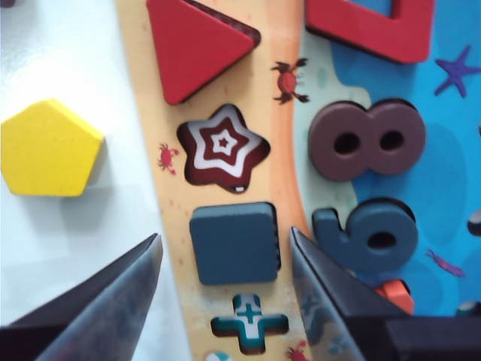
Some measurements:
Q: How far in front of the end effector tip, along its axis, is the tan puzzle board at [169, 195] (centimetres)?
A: 0.7 centimetres
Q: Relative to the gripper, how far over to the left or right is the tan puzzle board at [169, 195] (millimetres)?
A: 22 millimetres to the left
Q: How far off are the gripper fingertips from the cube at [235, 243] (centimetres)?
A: 0.5 centimetres
